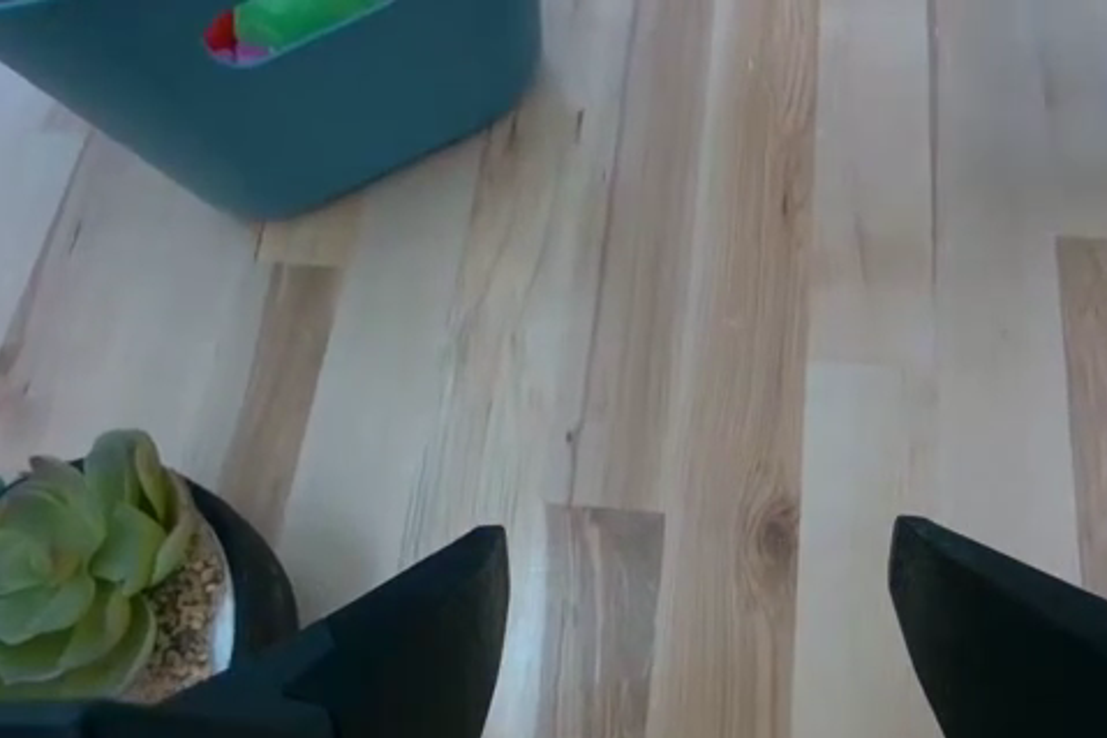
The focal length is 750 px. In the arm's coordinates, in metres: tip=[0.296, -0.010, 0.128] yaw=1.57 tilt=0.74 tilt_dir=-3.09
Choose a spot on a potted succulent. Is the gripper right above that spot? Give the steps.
Potted succulent: pixel (56, 563)
Spot straight below the gripper: (682, 650)
Gap right in the picture ≈ -0.149 m
Gap up in the picture ≈ 0.013 m
Picture right, in the arm's axes = (cos(yaw), sin(yaw)) = (cos(1.57), sin(1.57)) = (0.001, 1.000)
Picture up, in the arm's axes = (-sin(yaw), cos(yaw)) = (-1.000, 0.001)
Move = gap right * picture right + gap up * picture up = -0.149 * (0.001, 1.000) + 0.013 * (-1.000, 0.001) = (-0.013, -0.149) m
Target = tip + move = (0.296, -0.010) + (-0.013, -0.149) = (0.283, -0.159) m
Distance to move = sqrt((-0.013)^2 + (-0.149)^2) = 0.150 m
Lined up (within 0.02 m)? 0.150 >= 0.02, so no
